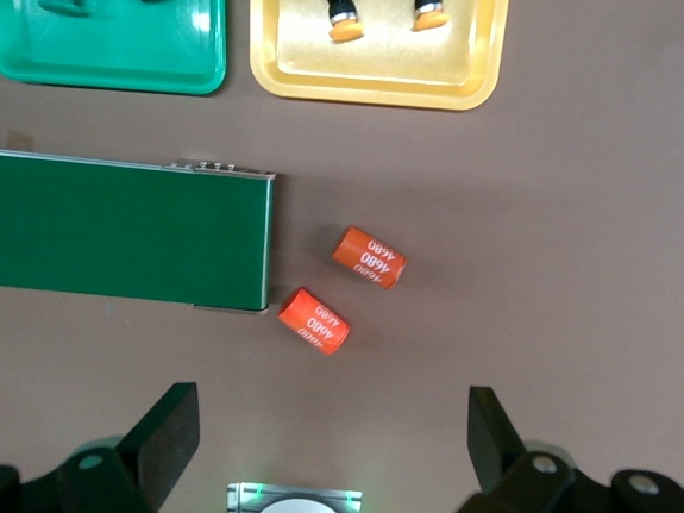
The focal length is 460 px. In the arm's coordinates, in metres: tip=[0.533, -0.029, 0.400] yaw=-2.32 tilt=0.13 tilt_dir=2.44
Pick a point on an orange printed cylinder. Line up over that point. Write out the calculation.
Orange printed cylinder: at (361, 251)
Spot straight below the gripper: (353, 196)
Offset right in the image: about 0.008 m
Offset up in the image: about -0.060 m
Image right, in the arm's axes = (cos(yaw), sin(yaw)) = (cos(-2.32), sin(-2.32)) = (-0.681, -0.732)
Image up, in the arm's axes = (-sin(yaw), cos(yaw)) = (0.732, -0.681)
Move = offset right * image right + offset up * image up = 0.008 * (-0.681, -0.732) + (-0.060) * (0.732, -0.681) = (-0.049, 0.035) m
Target = tip + move = (0.533, -0.029) + (-0.049, 0.035) = (0.484, 0.006) m
Length of the move = sqrt((-0.049)^2 + 0.035^2) = 0.060 m
Lined up already (within 0.02 m)? 0.060 >= 0.02, so no
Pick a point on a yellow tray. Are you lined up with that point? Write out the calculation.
Yellow tray: at (443, 67)
Spot straight below the gripper: (353, 196)
Offset right in the image: about 0.104 m
Offset up in the image: about 0.147 m
Image right, in the arm's axes = (cos(yaw), sin(yaw)) = (cos(-2.32), sin(-2.32)) = (-0.681, -0.732)
Image up, in the arm's axes = (-sin(yaw), cos(yaw)) = (0.732, -0.681)
Move = offset right * image right + offset up * image up = 0.104 * (-0.681, -0.732) + 0.147 * (0.732, -0.681) = (0.037, -0.176) m
Target = tip + move = (0.533, -0.029) + (0.037, -0.176) = (0.570, -0.205) m
Length of the move = sqrt(0.037^2 + (-0.176)^2) = 0.180 m
Lined up (within 0.02 m)? 0.180 >= 0.02, so no
